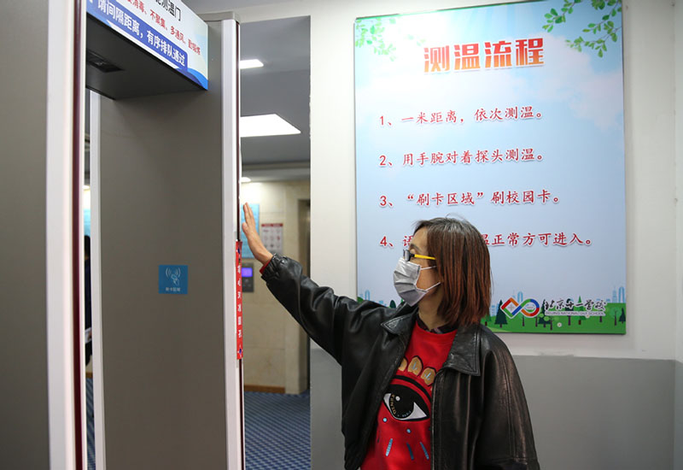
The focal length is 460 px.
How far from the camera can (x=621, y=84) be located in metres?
2.03

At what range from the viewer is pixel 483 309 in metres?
1.62

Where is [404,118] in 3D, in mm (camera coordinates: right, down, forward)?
(300, -558, 2219)

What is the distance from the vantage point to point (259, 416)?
5.52m

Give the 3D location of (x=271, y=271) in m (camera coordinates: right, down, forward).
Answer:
(-0.28, 0.14, 1.84)

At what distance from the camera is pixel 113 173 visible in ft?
5.71

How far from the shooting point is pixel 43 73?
0.95 m

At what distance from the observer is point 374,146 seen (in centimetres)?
224

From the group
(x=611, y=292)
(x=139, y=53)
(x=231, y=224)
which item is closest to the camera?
(x=139, y=53)

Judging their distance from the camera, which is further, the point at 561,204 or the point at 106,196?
the point at 561,204

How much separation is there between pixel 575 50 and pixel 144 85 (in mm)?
1818

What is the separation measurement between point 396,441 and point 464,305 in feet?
1.69

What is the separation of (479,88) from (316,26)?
34.5 inches

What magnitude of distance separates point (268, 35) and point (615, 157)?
185 centimetres

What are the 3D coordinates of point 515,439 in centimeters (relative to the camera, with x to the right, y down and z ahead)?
(54, 63, 143)

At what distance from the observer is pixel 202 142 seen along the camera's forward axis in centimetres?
167

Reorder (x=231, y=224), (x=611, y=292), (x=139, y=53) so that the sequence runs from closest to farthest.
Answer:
(x=139, y=53), (x=231, y=224), (x=611, y=292)

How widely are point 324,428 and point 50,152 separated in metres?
1.80

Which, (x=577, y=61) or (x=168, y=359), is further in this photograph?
(x=577, y=61)

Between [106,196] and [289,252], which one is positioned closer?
[106,196]

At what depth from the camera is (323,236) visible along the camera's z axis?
2.30m

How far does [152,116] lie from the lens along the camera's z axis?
172 centimetres

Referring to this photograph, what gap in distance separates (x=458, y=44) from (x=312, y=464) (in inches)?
84.1
